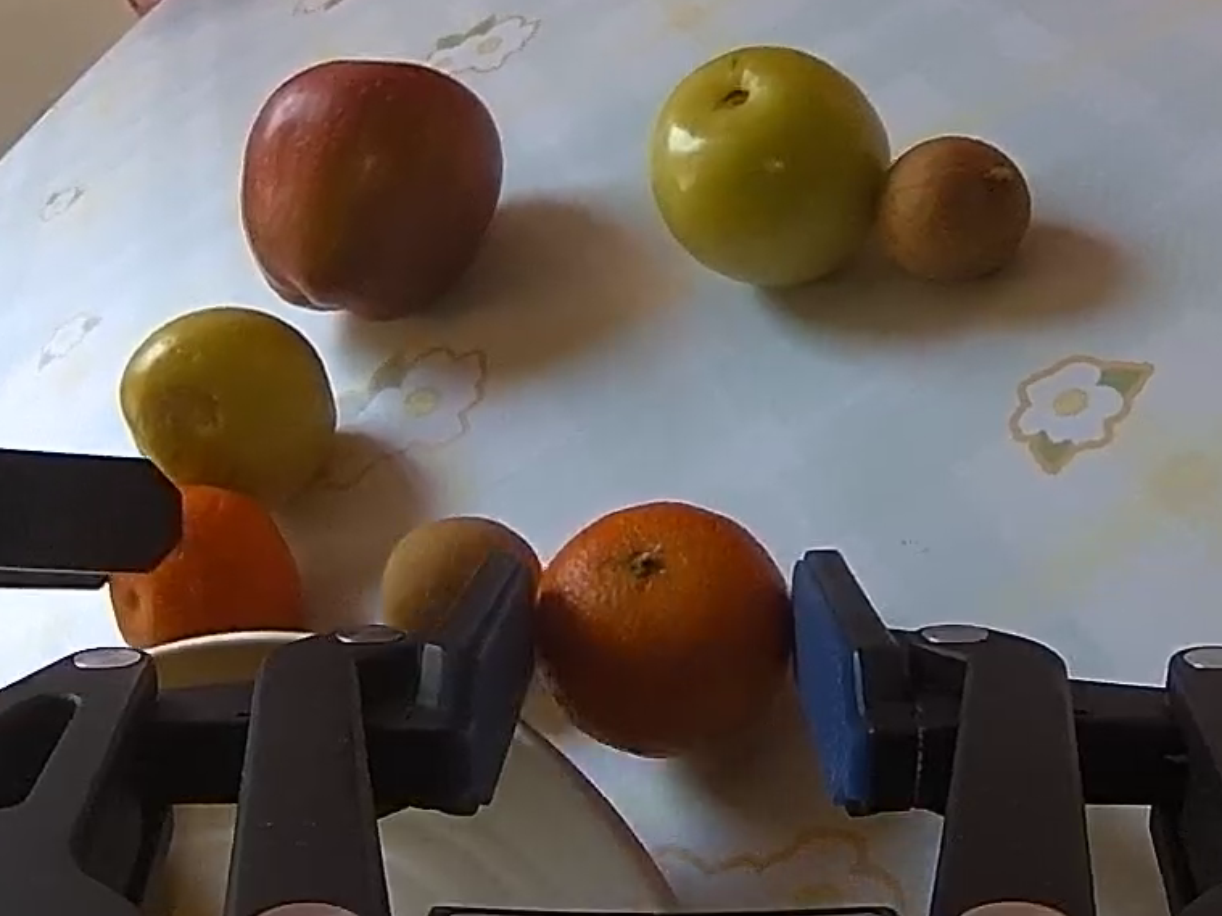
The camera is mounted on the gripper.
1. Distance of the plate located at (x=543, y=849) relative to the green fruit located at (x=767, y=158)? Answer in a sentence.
The green fruit located at (x=767, y=158) and the plate located at (x=543, y=849) are 0.133 m apart.
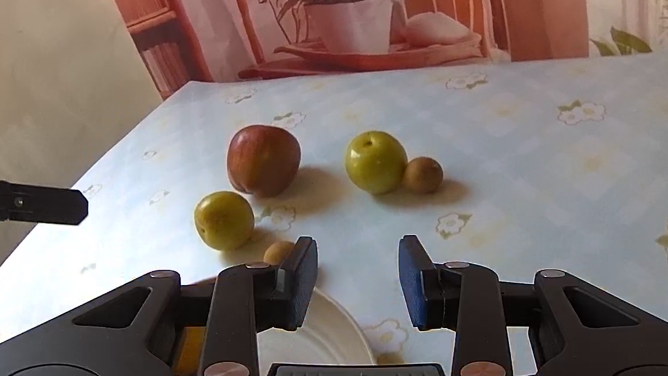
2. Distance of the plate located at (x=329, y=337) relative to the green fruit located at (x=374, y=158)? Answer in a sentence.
The green fruit located at (x=374, y=158) and the plate located at (x=329, y=337) are 0.136 m apart.
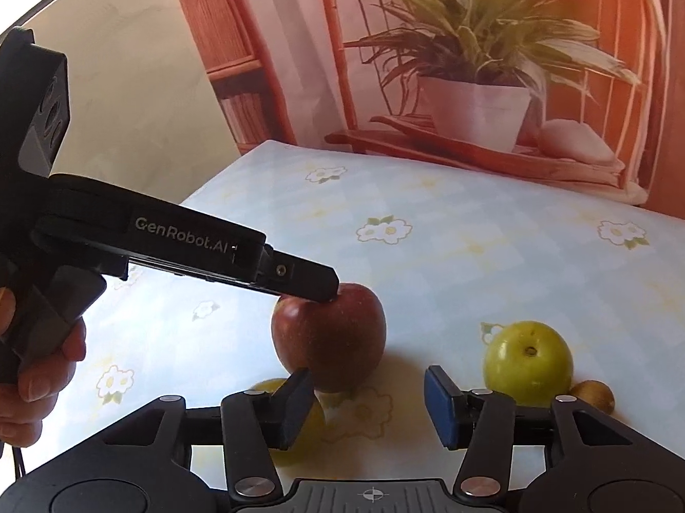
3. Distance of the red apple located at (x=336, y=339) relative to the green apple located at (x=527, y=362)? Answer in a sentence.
The green apple located at (x=527, y=362) and the red apple located at (x=336, y=339) are 0.092 m apart.
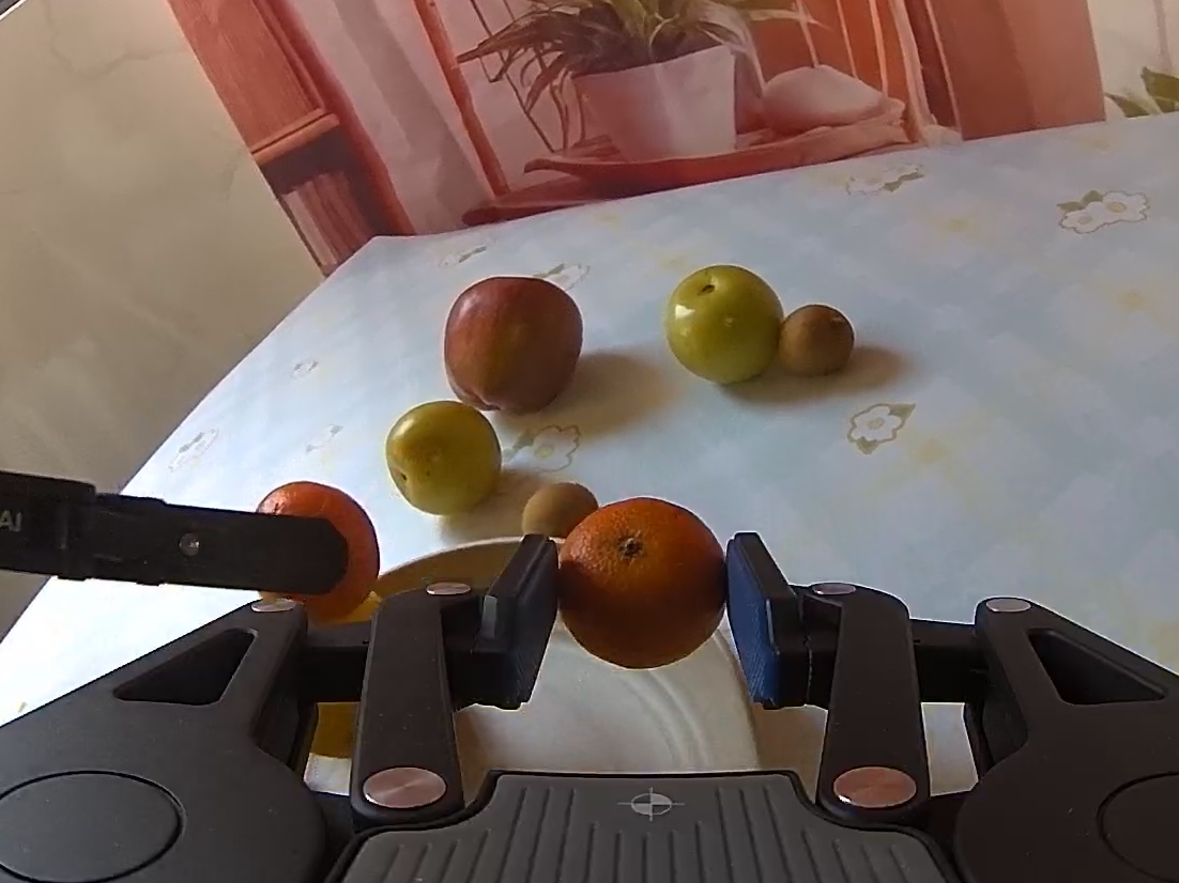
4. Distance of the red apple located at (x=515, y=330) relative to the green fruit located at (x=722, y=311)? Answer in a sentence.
The green fruit located at (x=722, y=311) and the red apple located at (x=515, y=330) are 0.092 m apart.
